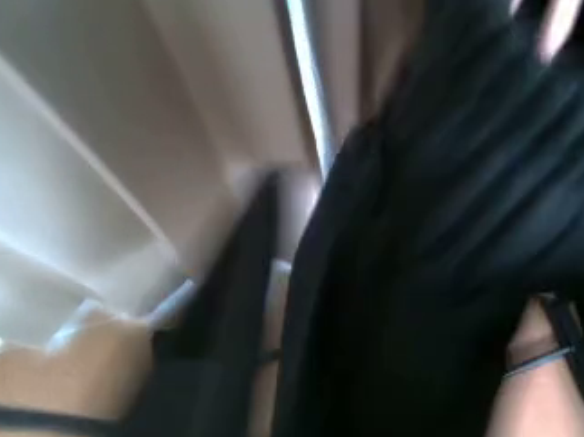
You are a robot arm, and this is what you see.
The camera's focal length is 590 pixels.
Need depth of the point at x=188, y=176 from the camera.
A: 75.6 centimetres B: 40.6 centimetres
A: 75.6 centimetres

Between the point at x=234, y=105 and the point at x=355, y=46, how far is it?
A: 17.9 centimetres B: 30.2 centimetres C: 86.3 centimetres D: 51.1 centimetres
A: 17.9 centimetres

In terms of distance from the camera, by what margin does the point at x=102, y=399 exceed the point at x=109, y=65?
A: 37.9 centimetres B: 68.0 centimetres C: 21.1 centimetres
B: 68.0 centimetres

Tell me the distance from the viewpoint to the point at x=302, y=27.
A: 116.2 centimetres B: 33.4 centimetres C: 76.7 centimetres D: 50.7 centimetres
D: 50.7 centimetres

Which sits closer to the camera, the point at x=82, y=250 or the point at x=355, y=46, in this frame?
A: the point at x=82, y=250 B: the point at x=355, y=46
B: the point at x=355, y=46

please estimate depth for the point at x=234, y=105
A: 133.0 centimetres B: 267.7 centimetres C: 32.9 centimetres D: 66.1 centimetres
D: 66.1 centimetres

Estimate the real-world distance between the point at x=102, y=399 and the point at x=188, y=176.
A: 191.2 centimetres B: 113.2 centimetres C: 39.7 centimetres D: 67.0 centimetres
D: 67.0 centimetres

